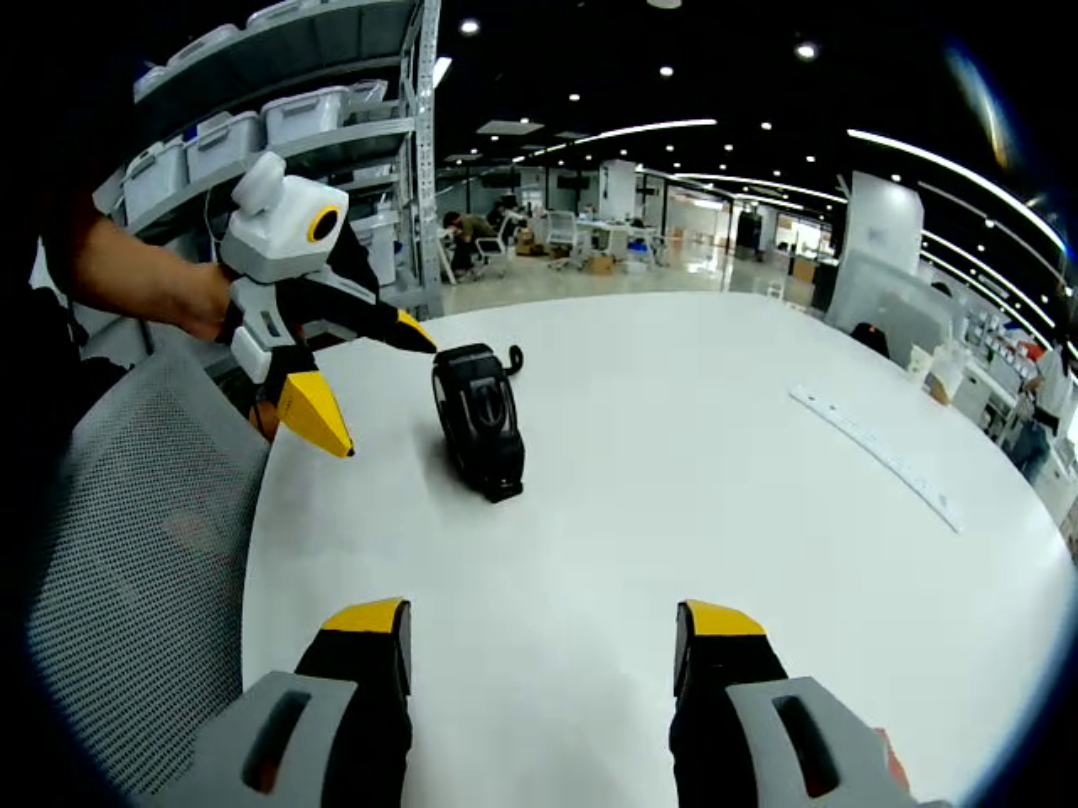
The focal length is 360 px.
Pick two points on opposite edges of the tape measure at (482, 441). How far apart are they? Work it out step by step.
Actual size ≈ 11.0 cm
Endpoints: (464, 345), (494, 501)
Size in the image = √((494 - 464)² + (501 - 345)²) = 159 px
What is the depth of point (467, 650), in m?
0.152
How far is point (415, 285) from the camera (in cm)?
103.5
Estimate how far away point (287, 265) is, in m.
0.165
